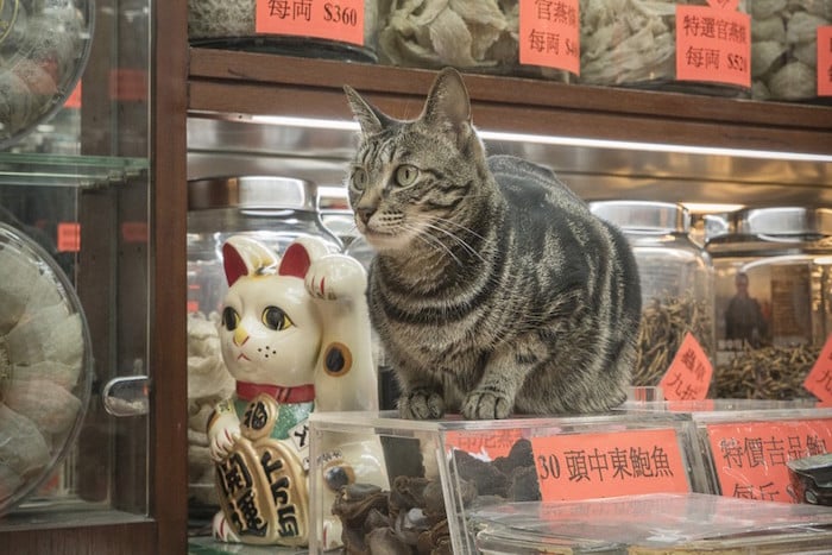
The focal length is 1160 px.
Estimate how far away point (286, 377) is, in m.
1.20
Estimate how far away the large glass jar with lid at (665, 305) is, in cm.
159.7
